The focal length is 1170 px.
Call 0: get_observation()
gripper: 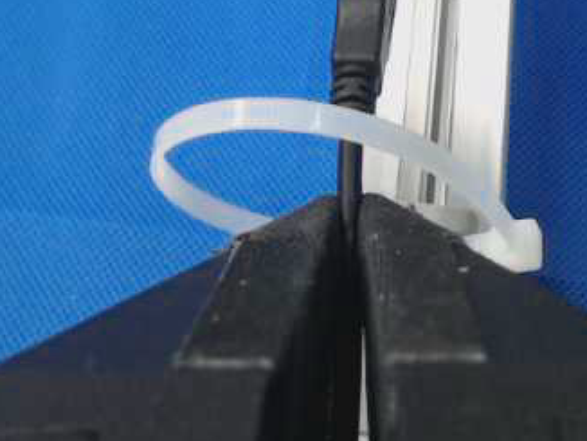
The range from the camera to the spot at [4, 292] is 9.0 inches.
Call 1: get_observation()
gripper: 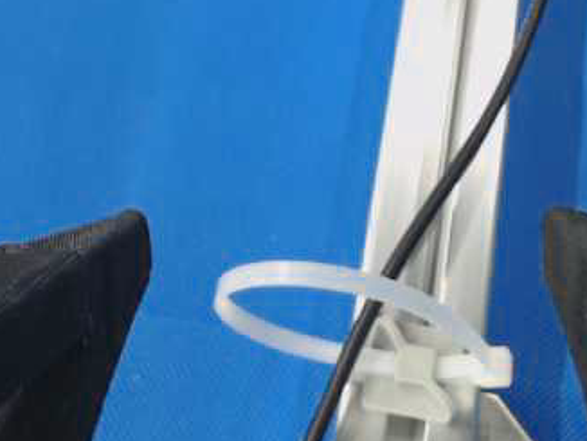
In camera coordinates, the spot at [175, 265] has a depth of 11.5 inches.
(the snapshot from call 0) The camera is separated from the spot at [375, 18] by 6.5 inches.
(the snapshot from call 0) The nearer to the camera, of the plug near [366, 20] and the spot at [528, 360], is the spot at [528, 360].
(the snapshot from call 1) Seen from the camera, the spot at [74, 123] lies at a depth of 12.2 inches.
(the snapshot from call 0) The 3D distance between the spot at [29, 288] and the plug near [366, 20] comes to 3.8 inches.
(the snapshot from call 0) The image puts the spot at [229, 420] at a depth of 2.9 inches.
